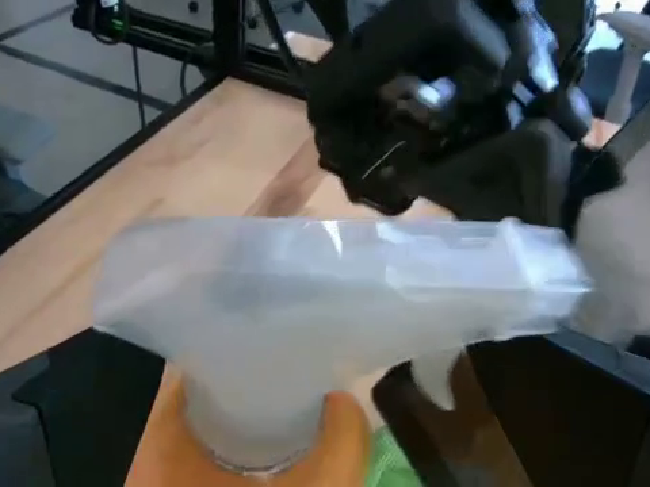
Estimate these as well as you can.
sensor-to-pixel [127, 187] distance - 44 cm
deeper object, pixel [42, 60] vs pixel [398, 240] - pixel [42, 60]
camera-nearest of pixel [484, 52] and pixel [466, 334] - pixel [466, 334]
